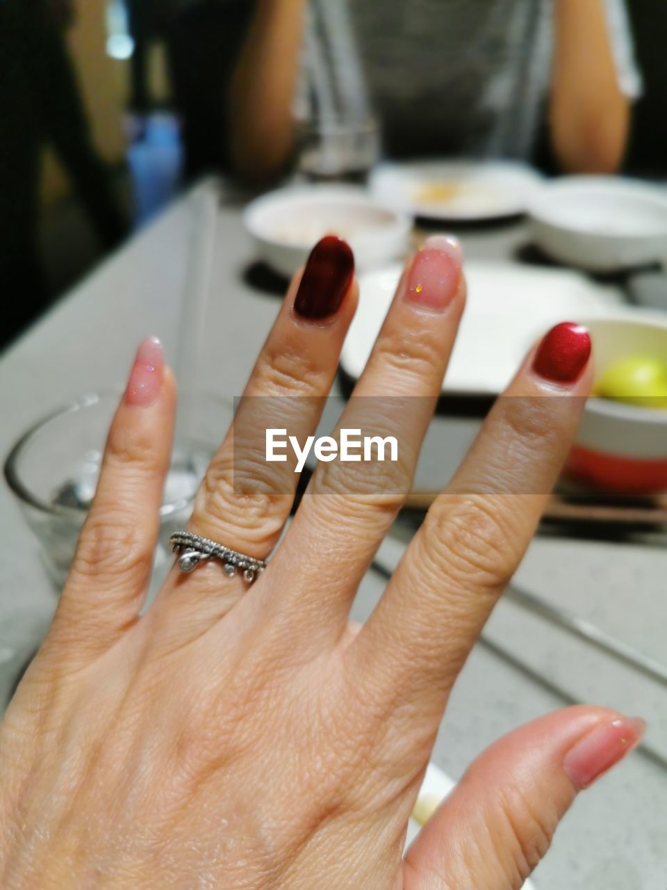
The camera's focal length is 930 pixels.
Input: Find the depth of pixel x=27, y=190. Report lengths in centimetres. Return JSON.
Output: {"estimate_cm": 66.6}
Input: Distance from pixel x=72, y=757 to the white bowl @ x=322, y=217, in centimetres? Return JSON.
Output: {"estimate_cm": 51.5}
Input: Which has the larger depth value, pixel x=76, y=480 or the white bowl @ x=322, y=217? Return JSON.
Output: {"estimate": "white bowl @ x=322, y=217"}
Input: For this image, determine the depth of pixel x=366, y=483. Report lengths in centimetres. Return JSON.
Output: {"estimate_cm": 30.9}
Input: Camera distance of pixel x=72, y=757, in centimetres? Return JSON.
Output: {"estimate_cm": 29.0}
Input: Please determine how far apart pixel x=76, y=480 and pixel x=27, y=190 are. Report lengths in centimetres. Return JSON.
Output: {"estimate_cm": 33.7}
